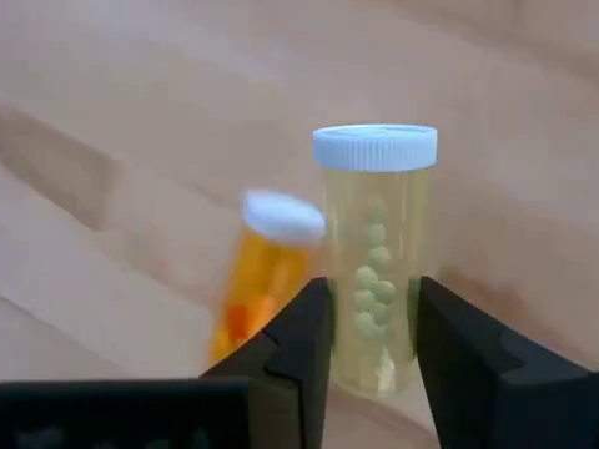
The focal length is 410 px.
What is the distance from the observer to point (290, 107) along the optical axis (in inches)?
5.41

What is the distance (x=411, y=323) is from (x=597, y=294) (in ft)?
0.227

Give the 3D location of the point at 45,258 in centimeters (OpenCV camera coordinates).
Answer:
(-10.7, 1.5, 18.1)

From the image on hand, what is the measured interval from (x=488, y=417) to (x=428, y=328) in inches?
1.03

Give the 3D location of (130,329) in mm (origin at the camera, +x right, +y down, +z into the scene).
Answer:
(-69, 44, 174)

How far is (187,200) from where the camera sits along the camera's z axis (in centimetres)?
15.5

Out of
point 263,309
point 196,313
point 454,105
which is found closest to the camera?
point 454,105

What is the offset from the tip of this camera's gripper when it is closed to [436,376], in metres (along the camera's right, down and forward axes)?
(0.008, 0.013, -0.026)

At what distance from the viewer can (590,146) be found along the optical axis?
0.364 ft

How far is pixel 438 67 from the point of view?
12.1cm

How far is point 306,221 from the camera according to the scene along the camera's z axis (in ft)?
0.438

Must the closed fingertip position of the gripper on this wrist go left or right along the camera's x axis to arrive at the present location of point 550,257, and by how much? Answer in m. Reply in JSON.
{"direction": "right", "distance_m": 0.058}

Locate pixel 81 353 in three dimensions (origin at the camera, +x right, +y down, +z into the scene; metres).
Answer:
(-0.094, 0.056, 0.184)

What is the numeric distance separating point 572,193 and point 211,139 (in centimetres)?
12.0

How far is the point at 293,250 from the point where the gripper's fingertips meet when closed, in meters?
0.037

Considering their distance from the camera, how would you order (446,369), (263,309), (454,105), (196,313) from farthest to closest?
(196,313), (263,309), (454,105), (446,369)

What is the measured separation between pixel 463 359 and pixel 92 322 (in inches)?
6.37

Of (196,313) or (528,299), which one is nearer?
(528,299)

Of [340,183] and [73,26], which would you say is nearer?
[340,183]

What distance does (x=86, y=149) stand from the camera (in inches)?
6.51

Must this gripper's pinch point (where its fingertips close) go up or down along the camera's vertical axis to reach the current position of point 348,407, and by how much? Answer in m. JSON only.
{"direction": "down", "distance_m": 0.049}

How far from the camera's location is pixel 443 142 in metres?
0.124

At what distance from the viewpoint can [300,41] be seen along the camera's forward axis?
0.436 feet

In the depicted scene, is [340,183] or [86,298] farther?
[86,298]

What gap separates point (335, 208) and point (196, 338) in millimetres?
102

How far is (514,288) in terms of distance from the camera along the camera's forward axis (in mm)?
124

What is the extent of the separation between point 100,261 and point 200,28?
0.100 metres
